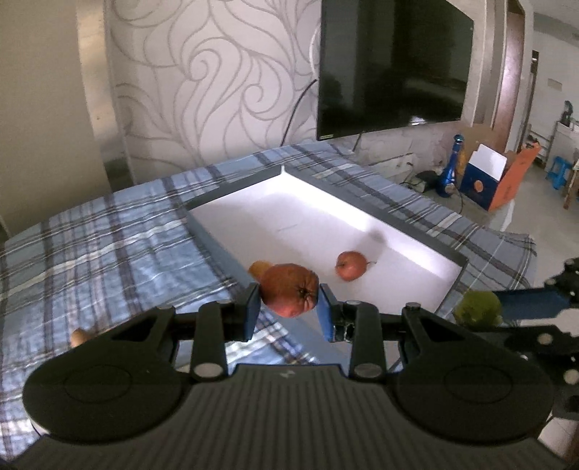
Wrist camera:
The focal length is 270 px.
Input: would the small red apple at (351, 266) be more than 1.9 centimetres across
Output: Yes.
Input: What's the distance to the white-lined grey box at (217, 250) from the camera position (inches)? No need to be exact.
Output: 11 inches.
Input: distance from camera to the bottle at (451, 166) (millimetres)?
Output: 1074 millimetres.
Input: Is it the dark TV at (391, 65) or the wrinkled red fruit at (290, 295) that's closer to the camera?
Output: The wrinkled red fruit.
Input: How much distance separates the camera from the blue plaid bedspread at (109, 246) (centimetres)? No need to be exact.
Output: 32 centimetres.
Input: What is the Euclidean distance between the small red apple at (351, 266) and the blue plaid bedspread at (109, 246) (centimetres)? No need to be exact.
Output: 32 centimetres.
